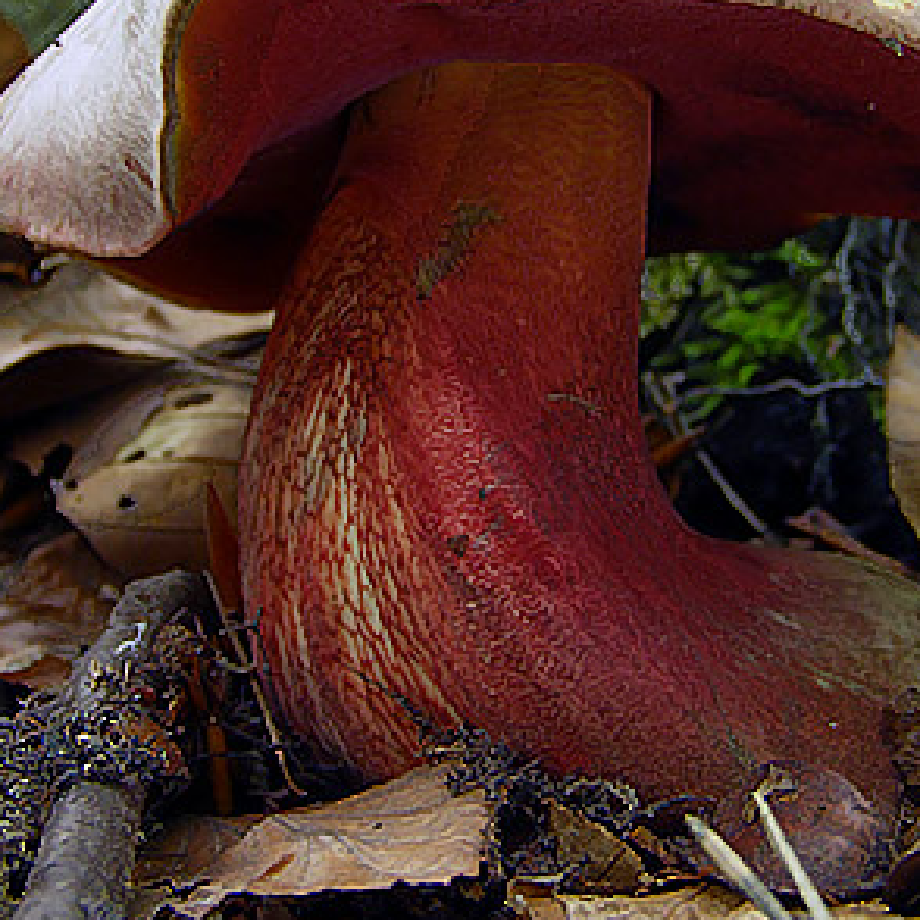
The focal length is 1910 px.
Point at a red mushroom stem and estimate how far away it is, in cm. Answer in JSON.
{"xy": [530, 477], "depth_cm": 23.0}
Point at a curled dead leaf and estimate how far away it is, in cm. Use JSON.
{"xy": [355, 843], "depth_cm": 20.4}
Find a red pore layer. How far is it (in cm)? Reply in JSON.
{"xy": [677, 48], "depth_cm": 22.7}
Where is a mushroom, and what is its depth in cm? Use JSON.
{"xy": [508, 223], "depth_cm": 23.8}
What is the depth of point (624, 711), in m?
0.223
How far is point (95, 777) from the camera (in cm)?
20.6
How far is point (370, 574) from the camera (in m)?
0.231
